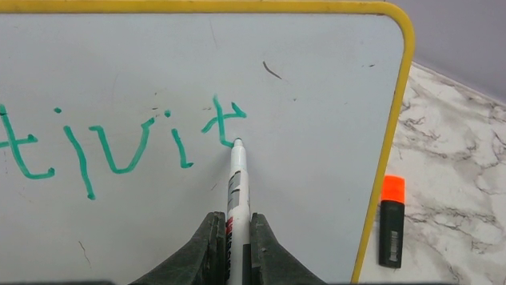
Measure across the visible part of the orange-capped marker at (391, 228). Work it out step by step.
Real size ≈ 10.5 cm
Endpoints: (390, 266), (393, 176)
Apparent size = √((393 − 390)² + (266 − 176)²) = 90 px
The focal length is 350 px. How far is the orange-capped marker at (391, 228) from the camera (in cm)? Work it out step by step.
Depth = focal length × real size ÷ apparent size = 350 × 10.5 ÷ 90 = 40.8 cm
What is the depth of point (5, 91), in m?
0.156
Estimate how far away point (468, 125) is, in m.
0.475
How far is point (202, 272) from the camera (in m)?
0.084
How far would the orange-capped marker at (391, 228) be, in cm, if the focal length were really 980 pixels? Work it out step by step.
Depth = focal length × real size ÷ apparent size = 980 × 10.5 ÷ 90 = 114.3 cm
